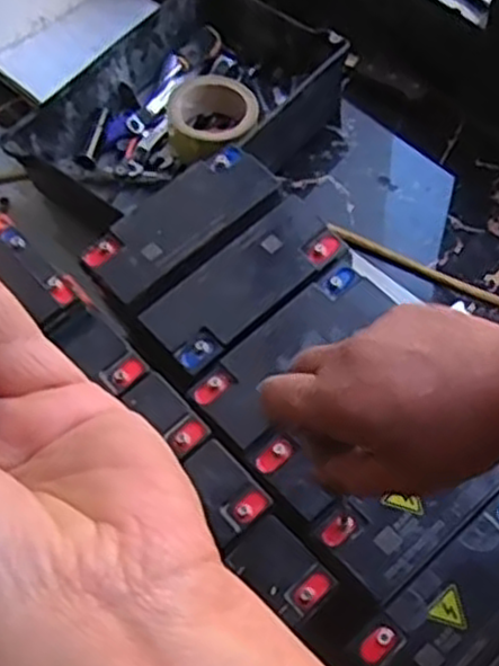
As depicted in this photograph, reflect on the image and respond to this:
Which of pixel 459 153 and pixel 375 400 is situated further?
pixel 459 153

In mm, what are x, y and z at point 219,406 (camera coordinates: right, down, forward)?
(-23, 58, 625)

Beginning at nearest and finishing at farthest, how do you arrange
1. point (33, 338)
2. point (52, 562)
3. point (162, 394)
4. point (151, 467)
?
point (52, 562)
point (151, 467)
point (33, 338)
point (162, 394)

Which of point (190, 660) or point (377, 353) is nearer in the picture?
point (190, 660)

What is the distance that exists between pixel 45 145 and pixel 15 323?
2.433 ft

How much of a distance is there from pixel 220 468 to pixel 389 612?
16.3 centimetres

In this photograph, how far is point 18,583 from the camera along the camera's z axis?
145 millimetres

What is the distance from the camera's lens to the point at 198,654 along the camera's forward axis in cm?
15.0

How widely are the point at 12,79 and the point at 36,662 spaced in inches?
35.34

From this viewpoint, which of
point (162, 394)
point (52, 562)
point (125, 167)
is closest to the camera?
point (52, 562)

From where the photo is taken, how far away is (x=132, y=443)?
0.182 meters

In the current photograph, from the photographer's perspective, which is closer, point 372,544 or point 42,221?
point 372,544

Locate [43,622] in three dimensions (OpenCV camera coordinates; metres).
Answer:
(-0.037, 0.052, 0.143)

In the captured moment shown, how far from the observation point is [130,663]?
0.476 ft

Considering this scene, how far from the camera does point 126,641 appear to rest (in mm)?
147

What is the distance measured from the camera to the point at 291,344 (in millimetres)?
641

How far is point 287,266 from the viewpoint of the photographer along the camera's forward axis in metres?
0.675

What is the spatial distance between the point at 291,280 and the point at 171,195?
0.436 feet

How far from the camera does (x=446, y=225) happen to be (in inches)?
34.09

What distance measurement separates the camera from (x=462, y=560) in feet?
1.779

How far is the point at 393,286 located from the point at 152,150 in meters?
0.300

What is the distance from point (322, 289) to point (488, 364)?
342 millimetres

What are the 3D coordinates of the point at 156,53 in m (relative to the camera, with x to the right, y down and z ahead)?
(-0.105, -0.317, 0.961)
